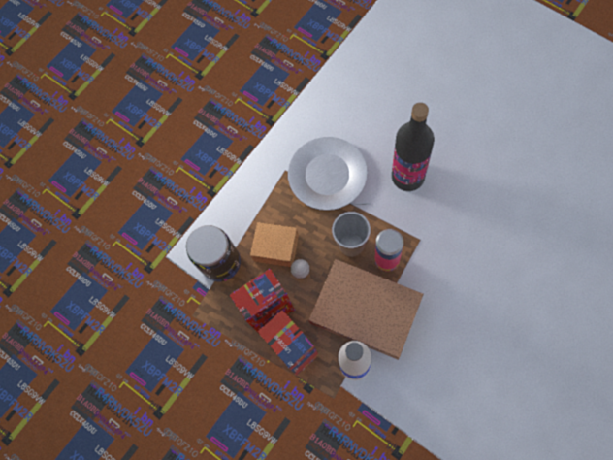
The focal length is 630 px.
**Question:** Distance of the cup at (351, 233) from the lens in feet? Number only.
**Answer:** 4.4

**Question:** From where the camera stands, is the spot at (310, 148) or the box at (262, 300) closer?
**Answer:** box at (262, 300)

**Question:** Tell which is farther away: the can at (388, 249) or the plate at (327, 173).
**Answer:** plate

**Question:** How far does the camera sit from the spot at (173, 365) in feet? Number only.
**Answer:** 7.1

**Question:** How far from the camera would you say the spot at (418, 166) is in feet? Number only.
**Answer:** 4.1

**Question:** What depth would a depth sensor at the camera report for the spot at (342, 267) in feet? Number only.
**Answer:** 4.3

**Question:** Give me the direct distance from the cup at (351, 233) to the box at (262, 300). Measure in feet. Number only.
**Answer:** 0.9

